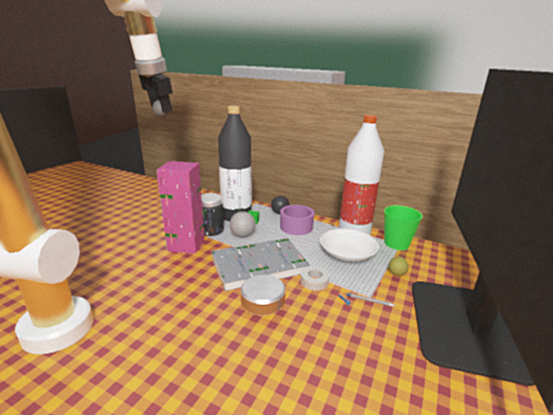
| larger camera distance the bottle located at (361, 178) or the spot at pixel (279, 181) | the spot at pixel (279, 181) |
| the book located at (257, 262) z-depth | 28.8 in |
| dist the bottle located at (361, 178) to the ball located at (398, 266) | 9.0 in |
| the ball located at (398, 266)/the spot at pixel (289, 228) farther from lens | the spot at pixel (289, 228) |
